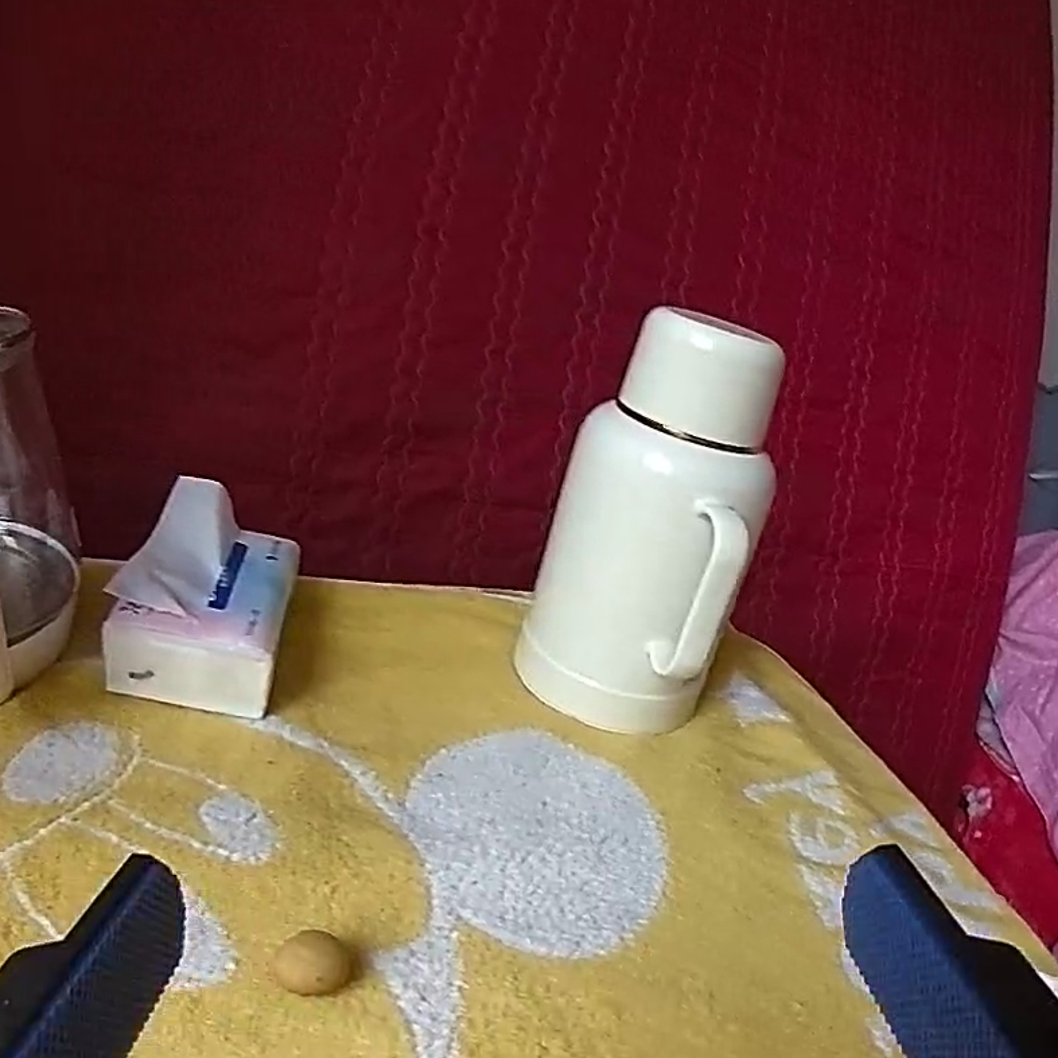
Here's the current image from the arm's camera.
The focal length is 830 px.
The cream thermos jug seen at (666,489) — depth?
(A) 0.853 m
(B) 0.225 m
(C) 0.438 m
(C) 0.438 m
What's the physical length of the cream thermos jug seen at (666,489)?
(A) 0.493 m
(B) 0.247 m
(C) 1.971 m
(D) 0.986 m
(B) 0.247 m
